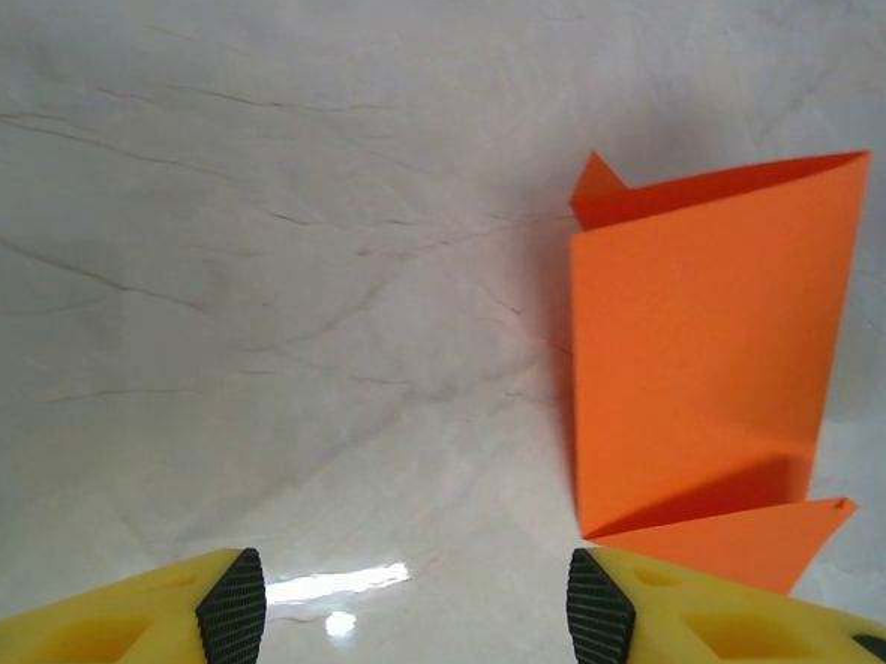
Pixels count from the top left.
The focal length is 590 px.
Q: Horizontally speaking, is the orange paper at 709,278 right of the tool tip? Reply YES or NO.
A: YES
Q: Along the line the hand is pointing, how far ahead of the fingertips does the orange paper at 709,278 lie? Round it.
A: 8 centimeters
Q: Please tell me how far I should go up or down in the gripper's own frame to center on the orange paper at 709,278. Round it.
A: 2 centimeters up
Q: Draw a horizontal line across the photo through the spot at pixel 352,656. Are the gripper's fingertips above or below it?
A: above
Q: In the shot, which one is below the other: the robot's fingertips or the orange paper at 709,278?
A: the robot's fingertips
